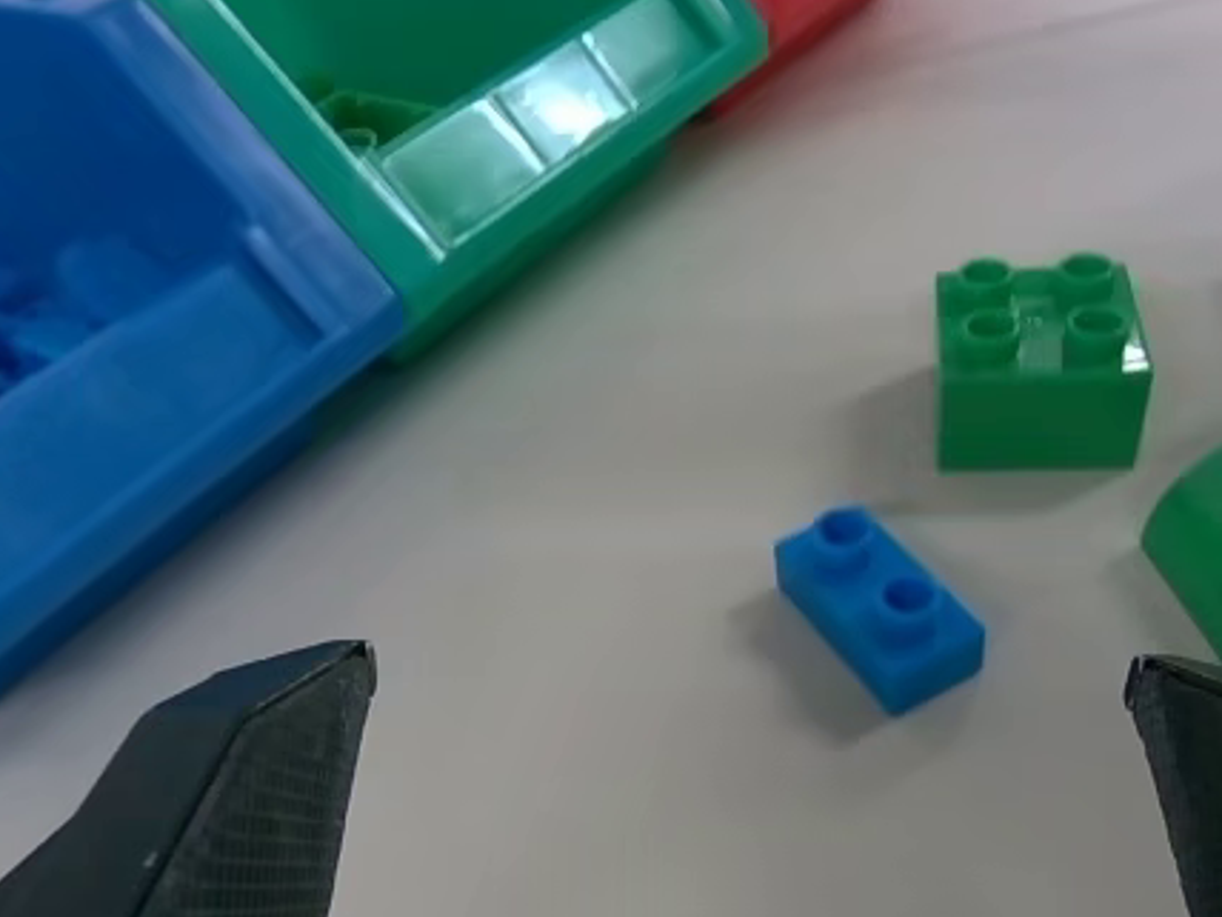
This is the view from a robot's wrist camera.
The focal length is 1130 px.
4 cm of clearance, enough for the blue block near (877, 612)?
yes
